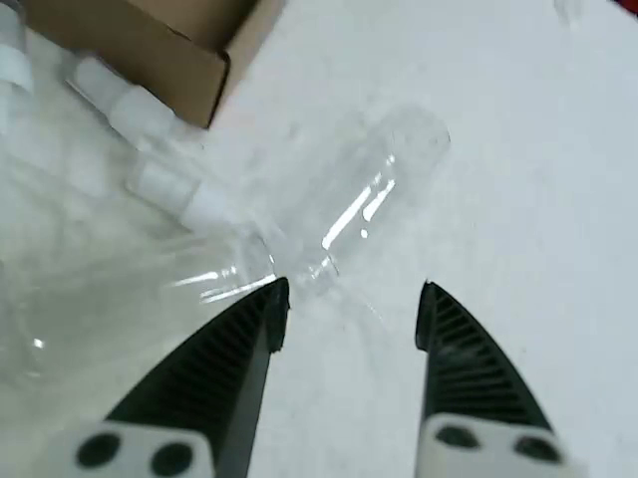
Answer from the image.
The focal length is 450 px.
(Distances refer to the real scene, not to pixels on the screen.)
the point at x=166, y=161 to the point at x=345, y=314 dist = 12 cm
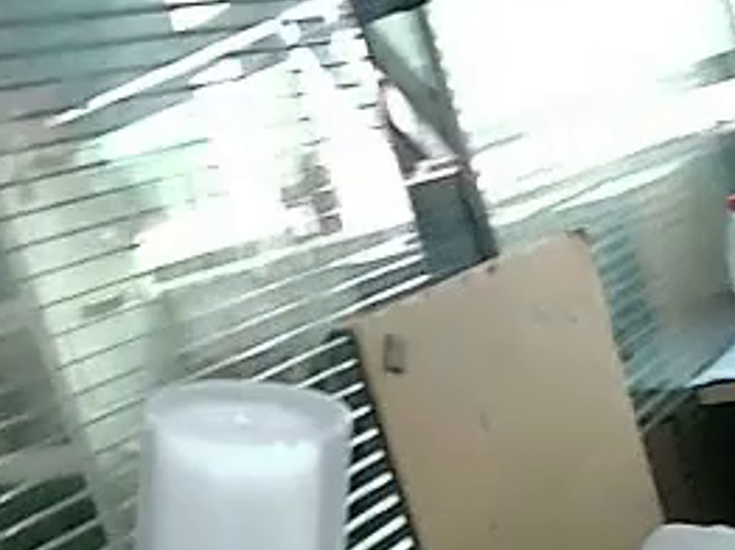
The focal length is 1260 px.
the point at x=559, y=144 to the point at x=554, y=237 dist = 13 cm
